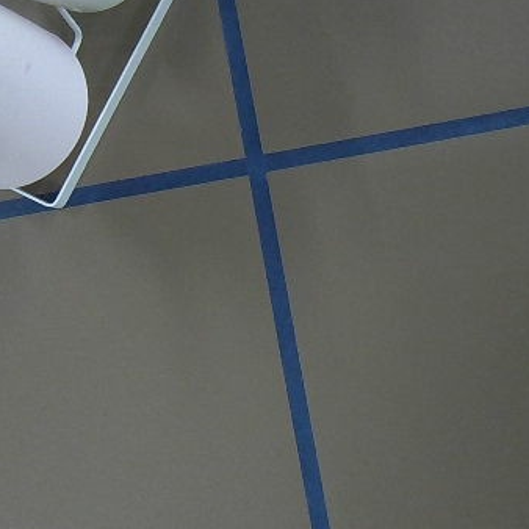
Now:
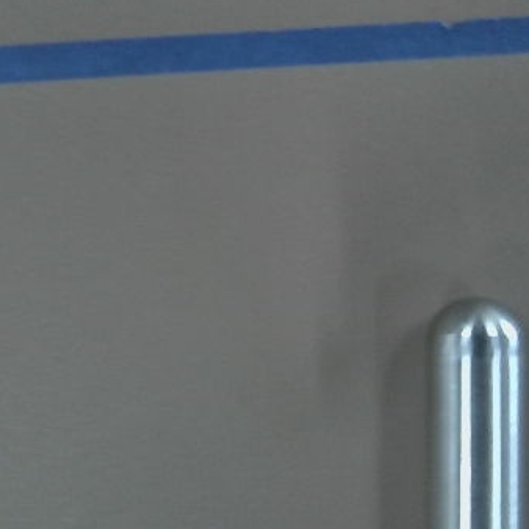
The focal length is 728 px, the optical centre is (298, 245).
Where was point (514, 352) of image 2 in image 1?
out of view
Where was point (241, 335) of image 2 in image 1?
out of view
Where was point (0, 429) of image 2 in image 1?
[482, 305]
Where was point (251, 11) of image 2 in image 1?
out of view
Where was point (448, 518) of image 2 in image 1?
out of view
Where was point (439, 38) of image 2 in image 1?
out of view
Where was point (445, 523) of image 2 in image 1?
out of view
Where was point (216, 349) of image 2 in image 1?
out of view
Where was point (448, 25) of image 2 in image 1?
out of view
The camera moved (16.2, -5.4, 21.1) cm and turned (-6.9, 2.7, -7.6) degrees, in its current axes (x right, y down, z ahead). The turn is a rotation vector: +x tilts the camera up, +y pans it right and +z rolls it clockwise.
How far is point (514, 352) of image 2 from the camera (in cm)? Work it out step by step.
Same point in image 1: out of view, so can't triangulate
Depth by eye ≈ 18.8 cm
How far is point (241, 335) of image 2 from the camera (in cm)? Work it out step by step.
Same point in image 1: out of view, so can't triangulate
Depth by eye ≈ 19.9 cm
